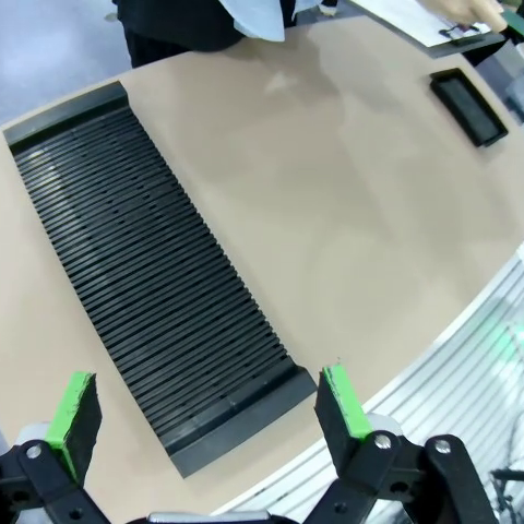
Along the camera's viewing axis, the black slotted rack is 43.0 centimetres out.
The physical width of the black slotted rack comes out to 17.5 centimetres.
